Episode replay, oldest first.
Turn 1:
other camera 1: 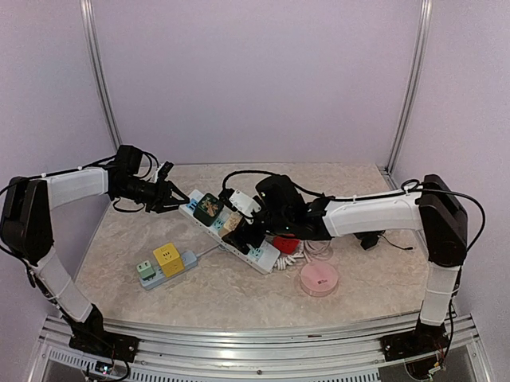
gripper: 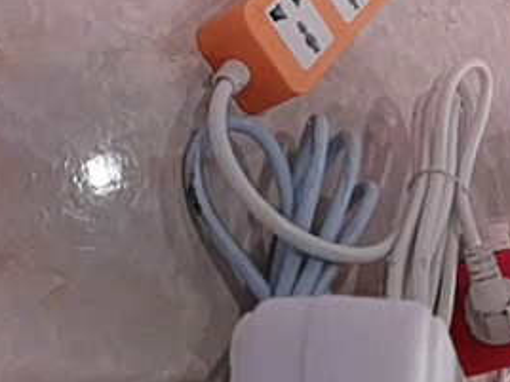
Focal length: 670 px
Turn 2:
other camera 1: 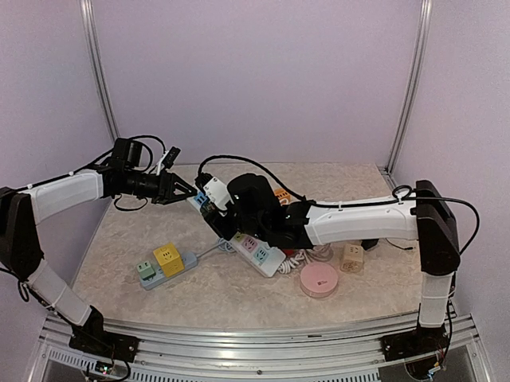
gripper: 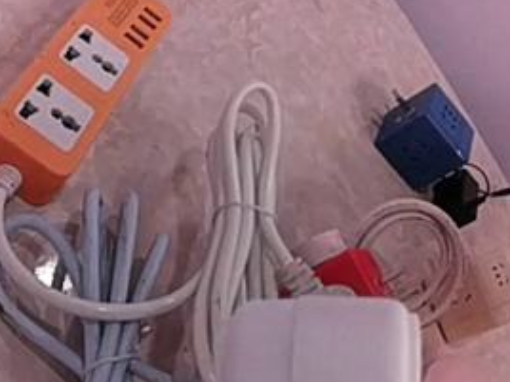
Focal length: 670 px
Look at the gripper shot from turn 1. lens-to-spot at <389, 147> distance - 39.2 cm
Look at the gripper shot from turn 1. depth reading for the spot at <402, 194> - 39.5 cm
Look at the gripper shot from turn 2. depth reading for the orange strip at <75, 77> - 33.9 cm
